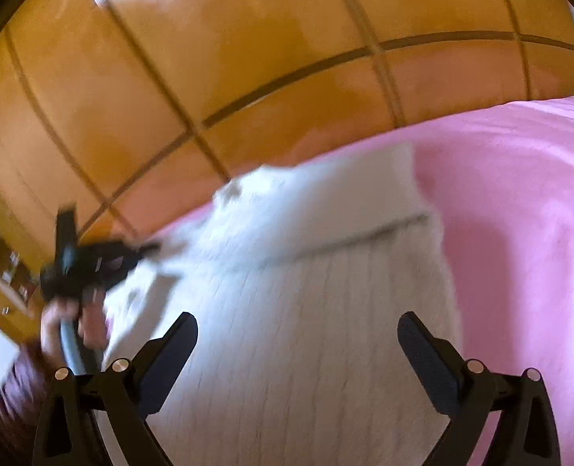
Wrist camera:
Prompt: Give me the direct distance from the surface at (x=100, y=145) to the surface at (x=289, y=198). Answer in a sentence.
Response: It's about 533 millimeters.

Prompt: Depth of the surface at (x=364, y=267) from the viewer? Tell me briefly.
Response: Around 186 millimeters.

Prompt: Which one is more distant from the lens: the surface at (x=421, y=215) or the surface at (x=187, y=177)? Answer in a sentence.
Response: The surface at (x=187, y=177) is further.

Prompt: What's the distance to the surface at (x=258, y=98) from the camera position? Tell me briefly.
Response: Somewhere near 401 millimeters.

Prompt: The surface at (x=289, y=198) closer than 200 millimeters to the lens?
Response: no

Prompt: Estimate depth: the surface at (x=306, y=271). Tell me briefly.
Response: Around 212 millimeters.

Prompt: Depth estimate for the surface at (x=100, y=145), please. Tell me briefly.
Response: About 456 millimeters from the camera.

